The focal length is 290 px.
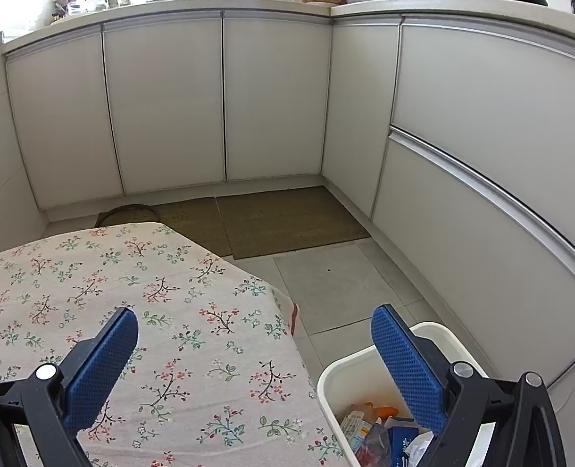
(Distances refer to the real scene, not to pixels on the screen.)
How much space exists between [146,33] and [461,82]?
0.892 metres

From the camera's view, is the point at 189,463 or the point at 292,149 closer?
the point at 189,463

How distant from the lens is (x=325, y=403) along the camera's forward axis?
27.8 centimetres

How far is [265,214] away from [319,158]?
0.337m

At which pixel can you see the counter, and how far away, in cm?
(418, 6), 47.8 cm

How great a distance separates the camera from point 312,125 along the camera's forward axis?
3.514ft

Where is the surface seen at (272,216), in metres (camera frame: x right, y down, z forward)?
(-0.055, -0.061, 1.063)

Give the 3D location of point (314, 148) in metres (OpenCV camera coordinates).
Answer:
(0.114, -0.340, 1.133)

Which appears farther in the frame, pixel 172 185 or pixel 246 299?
pixel 172 185

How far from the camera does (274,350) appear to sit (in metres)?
0.334

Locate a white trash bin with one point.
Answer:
(336,378)

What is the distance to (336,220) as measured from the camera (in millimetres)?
1072

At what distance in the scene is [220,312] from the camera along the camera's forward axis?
1.234 ft

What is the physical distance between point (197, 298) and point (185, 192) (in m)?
0.771

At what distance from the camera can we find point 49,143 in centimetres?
73.5

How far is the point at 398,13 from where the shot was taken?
56.4cm

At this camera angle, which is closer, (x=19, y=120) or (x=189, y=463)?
(x=189, y=463)

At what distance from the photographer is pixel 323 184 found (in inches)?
49.93

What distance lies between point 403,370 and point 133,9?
1.035 metres
